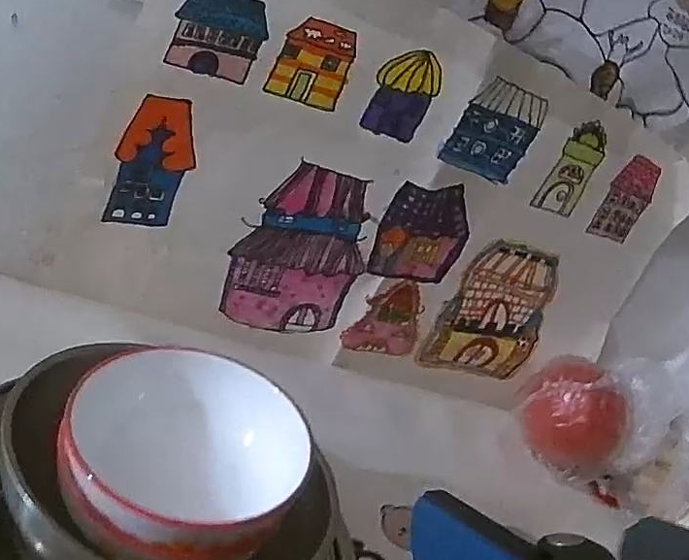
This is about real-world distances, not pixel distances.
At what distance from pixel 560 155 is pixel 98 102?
0.896 feet

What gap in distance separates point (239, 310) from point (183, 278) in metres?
0.04

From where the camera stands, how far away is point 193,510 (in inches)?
8.42

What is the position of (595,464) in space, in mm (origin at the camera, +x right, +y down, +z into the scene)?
(168, 115, 445)

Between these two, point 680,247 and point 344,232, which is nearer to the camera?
point 344,232

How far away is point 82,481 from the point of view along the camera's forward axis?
0.21 meters

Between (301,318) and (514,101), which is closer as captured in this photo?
(514,101)

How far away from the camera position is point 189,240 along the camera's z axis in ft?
1.34

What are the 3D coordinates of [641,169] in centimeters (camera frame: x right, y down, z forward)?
(20.0, -7.3, 45.0)

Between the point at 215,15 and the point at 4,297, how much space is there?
19.2 cm

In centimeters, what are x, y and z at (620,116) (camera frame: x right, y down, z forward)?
(17.8, -10.2, 42.9)

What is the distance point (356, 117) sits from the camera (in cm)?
39.3

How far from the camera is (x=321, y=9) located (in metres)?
0.36

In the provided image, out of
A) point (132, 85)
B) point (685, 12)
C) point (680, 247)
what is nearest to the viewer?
point (132, 85)

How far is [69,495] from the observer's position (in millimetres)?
209

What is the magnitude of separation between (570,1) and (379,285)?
8.17 inches

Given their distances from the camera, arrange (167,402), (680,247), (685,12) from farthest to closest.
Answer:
(680,247)
(685,12)
(167,402)

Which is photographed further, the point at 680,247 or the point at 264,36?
the point at 680,247

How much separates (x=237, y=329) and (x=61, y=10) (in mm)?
214

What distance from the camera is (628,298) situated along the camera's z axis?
502 millimetres

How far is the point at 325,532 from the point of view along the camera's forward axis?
0.807 ft

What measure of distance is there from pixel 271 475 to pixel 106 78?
0.748 ft

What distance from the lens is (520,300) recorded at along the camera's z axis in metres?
0.48
